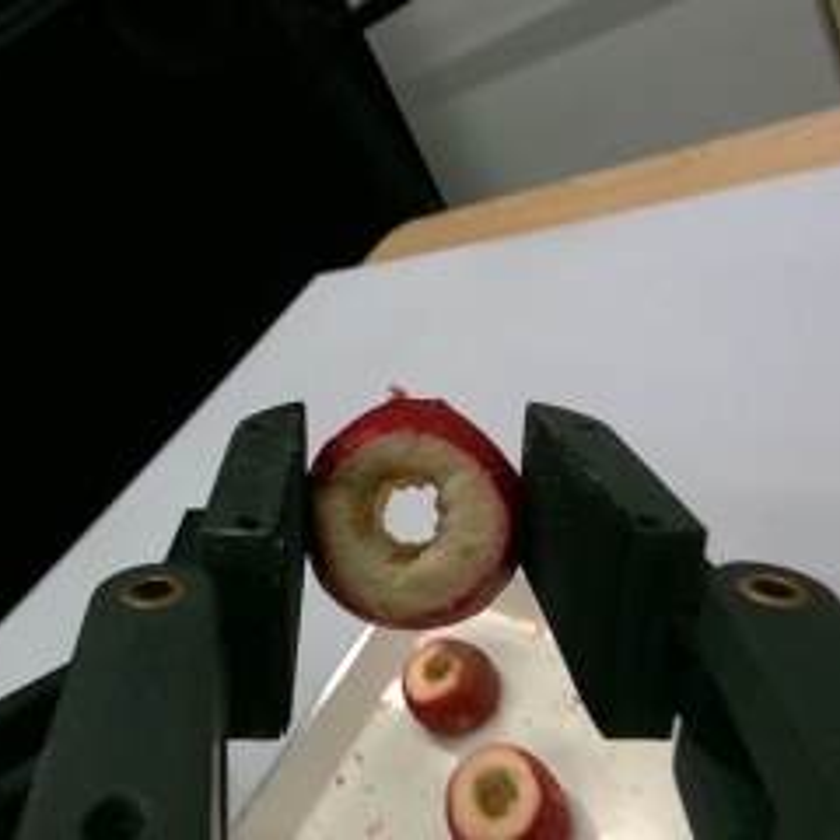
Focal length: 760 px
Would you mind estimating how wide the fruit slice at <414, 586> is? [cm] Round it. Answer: About 2 cm across.
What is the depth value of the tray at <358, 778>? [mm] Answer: The camera is 241 mm from the tray at <358, 778>.
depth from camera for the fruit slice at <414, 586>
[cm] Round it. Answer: The fruit slice at <414, 586> sits about 8 cm away.
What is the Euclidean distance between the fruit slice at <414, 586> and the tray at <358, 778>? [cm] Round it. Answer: I get 19 cm.
